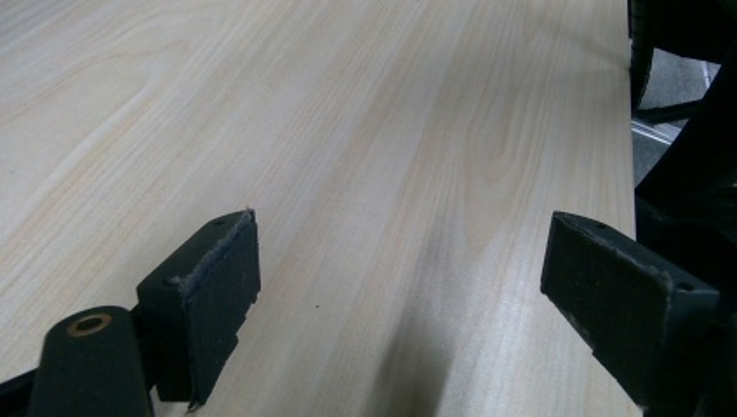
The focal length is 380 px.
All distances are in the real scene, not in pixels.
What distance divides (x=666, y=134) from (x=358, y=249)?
53.63 inches

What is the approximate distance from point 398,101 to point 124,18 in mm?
143

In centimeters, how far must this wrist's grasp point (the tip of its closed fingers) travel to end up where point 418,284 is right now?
3.4

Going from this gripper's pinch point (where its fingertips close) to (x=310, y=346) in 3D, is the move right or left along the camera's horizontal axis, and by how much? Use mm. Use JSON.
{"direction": "left", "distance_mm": 28}

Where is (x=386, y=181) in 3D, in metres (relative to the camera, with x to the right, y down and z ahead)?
(0.008, -0.012, 0.160)

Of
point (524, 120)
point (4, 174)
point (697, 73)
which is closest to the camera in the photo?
point (4, 174)

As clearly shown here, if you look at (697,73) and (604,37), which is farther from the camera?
(697,73)

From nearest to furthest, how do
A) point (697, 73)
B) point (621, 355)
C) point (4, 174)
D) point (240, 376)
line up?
1. point (621, 355)
2. point (240, 376)
3. point (4, 174)
4. point (697, 73)

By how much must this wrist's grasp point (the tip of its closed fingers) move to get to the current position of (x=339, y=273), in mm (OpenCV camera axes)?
(-20, 16, 23)

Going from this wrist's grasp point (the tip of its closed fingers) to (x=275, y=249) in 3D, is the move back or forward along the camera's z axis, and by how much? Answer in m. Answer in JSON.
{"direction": "forward", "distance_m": 0.024}

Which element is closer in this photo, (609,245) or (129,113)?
(609,245)

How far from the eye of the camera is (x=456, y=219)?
0.156 meters

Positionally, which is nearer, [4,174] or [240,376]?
[240,376]

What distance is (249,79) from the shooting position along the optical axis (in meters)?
0.178

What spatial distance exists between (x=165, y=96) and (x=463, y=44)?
0.526 feet

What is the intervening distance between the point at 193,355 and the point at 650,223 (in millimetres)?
306

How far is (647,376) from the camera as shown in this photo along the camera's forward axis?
2.59 inches

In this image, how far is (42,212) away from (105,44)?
0.091 m

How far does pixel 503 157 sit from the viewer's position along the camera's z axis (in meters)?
0.178

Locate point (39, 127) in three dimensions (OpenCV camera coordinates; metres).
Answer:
(-0.130, -0.032, 0.148)

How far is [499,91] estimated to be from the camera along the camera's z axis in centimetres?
20.2

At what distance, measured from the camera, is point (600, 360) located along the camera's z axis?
0.253 feet

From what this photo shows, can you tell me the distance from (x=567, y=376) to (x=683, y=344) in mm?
77

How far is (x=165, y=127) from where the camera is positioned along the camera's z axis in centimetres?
15.7

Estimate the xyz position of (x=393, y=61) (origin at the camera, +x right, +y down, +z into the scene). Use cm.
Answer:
(1.3, -7.9, 20.1)

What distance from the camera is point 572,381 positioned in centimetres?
12.9

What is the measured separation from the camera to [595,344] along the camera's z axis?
0.079m
